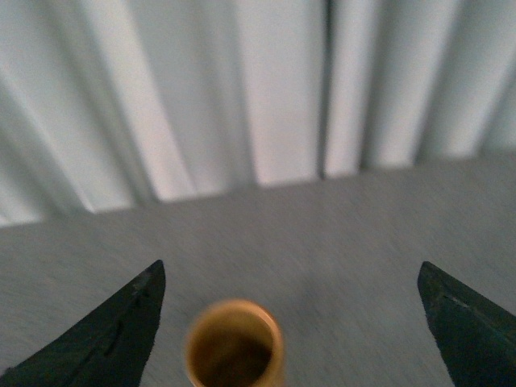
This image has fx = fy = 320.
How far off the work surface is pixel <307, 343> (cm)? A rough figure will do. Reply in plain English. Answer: It's 0 centimetres up.
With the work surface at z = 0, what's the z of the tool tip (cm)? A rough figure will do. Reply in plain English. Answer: The drop is 30 centimetres.
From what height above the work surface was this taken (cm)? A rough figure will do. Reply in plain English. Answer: It's 39 centimetres up.
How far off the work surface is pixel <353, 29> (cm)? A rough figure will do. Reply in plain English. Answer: Its height is 26 centimetres.
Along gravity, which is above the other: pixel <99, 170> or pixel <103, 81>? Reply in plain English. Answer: Pixel <103, 81> is higher.
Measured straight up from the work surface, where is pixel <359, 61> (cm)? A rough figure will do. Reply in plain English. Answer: It's 21 centimetres up.
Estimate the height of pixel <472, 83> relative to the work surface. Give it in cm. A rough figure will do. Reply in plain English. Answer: It's 15 centimetres up.
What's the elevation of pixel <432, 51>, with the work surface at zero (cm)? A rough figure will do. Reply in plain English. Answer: Its height is 22 centimetres.
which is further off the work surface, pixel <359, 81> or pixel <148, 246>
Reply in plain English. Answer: It's pixel <359, 81>.
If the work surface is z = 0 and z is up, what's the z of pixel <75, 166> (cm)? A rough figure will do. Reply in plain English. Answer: Its height is 9 centimetres.
